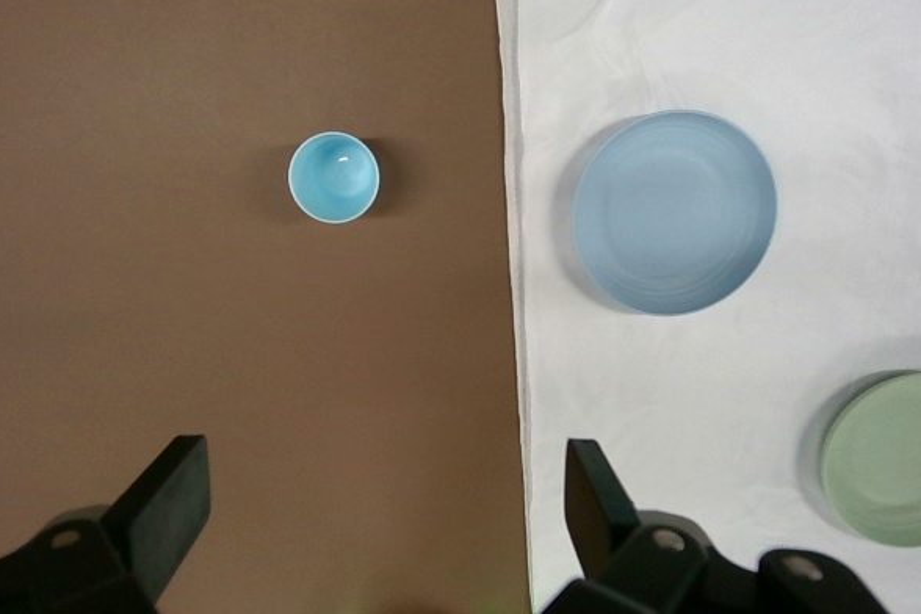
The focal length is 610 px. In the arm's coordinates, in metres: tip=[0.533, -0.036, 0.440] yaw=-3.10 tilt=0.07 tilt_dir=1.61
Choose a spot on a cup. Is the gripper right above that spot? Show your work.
Cup: at (334, 177)
Where the gripper would land: (414, 239)
Error right in the image ≈ -0.074 m
Error up in the image ≈ 0.062 m
Image right, in the arm's axes = (cos(yaw), sin(yaw)) = (cos(-3.10), sin(-3.10)) = (-0.999, -0.042)
Image up, in the arm's axes = (-sin(yaw), cos(yaw)) = (0.042, -0.999)
Move = error right × image right + error up × image up = -0.074 × (-0.999, -0.042) + 0.062 × (0.042, -0.999) = (0.077, -0.059) m
Target = tip + move = (0.533, -0.036) + (0.077, -0.059) = (0.610, -0.095) m
Distance to move = √(0.077² + (-0.059)²) = 0.097 m
Lined up (within 0.02 m)? 0.097 ≥ 0.02, so no
